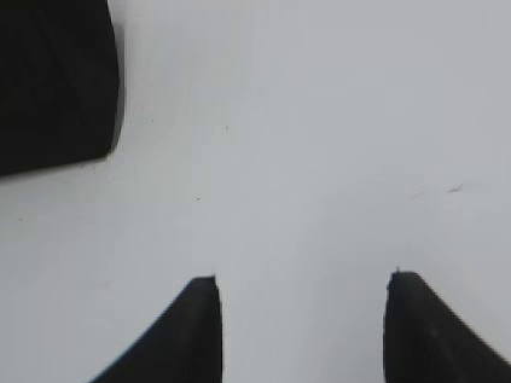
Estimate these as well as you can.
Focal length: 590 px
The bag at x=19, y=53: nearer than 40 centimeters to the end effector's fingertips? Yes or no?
yes

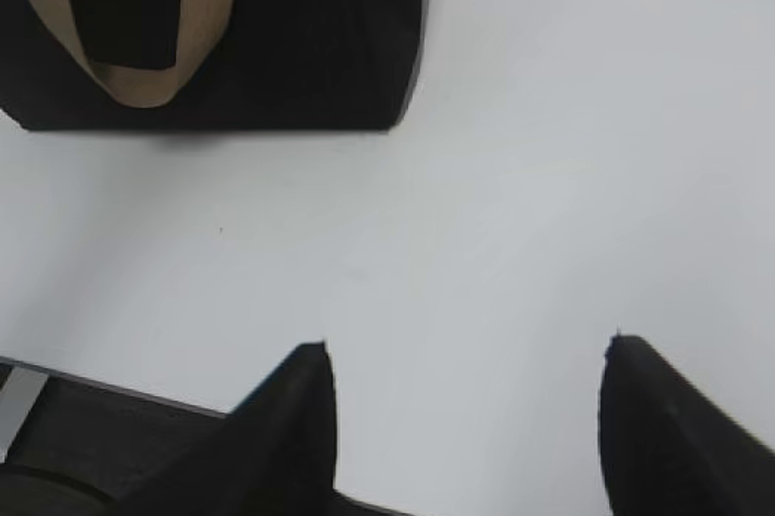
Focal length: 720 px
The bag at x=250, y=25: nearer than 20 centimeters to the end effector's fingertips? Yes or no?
no

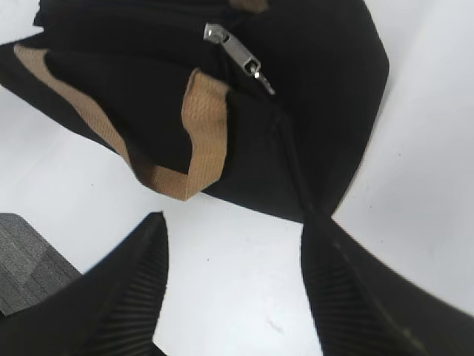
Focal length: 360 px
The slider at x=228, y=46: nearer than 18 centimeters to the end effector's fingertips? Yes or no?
yes

